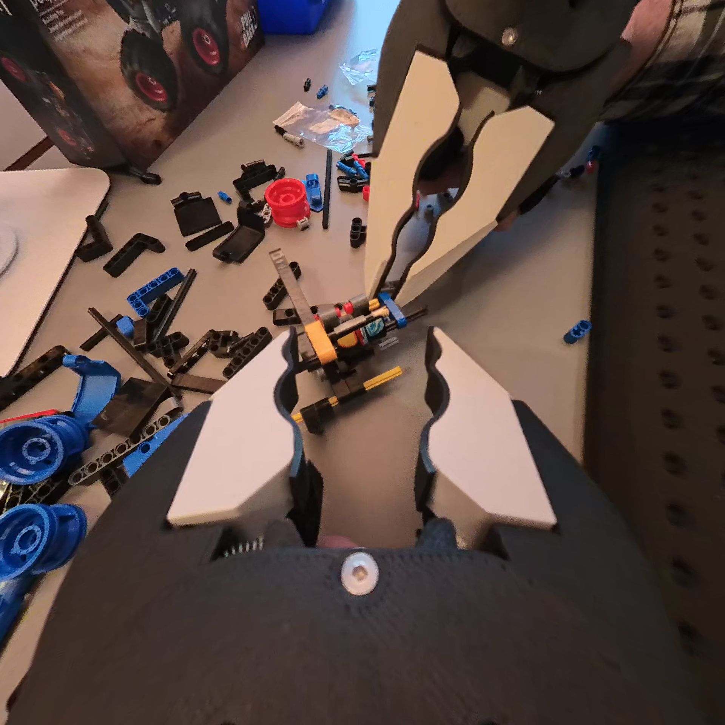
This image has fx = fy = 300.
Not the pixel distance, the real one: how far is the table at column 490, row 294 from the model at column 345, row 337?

119 mm

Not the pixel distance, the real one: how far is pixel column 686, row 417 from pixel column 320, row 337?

179 mm

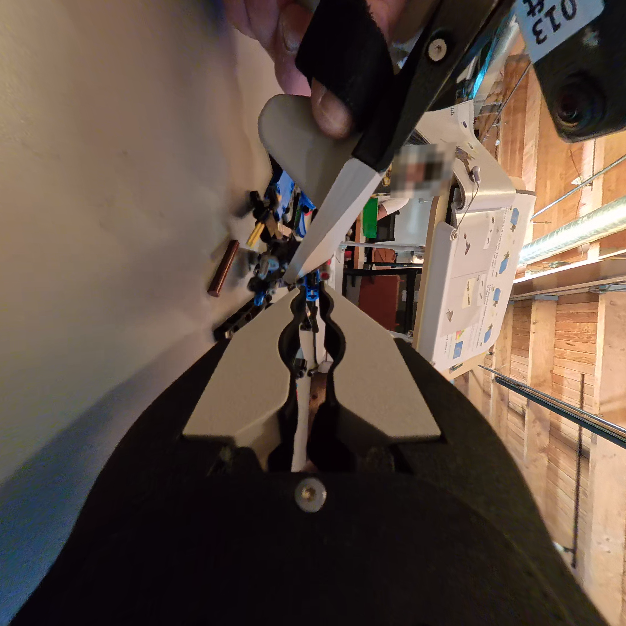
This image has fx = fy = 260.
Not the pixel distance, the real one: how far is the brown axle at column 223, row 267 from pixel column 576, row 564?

5314 mm

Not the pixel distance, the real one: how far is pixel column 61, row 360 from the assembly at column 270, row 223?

118 mm

